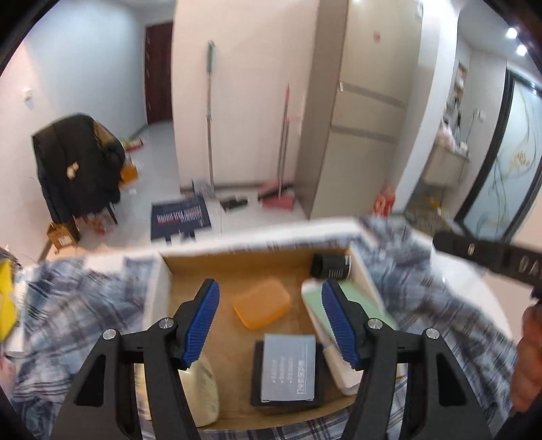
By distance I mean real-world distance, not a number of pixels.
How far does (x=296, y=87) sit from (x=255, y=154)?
0.593 meters

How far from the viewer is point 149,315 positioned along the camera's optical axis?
15.9 cm

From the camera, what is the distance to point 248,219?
1.439 m

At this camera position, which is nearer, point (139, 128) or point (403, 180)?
point (403, 180)

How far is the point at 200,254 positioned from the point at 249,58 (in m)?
1.370

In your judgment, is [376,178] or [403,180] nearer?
[376,178]

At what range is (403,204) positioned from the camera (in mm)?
1607

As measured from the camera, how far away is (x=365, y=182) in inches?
50.30

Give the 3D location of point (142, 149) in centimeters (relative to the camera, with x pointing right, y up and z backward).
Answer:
(-176.4, 108.1, -230.8)

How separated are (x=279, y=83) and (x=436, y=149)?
1348 mm

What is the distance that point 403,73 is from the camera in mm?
746

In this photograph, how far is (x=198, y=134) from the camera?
51.05 inches

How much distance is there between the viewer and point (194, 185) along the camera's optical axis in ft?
5.120

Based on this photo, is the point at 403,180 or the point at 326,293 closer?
the point at 326,293

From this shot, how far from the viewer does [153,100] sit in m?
2.856

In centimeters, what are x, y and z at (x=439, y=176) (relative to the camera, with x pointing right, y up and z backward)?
(156.1, 48.6, -141.3)

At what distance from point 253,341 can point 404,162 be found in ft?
5.403

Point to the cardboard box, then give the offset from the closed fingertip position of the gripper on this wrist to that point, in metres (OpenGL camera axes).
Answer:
[164,281], offset (-0.120, -0.025, -0.078)
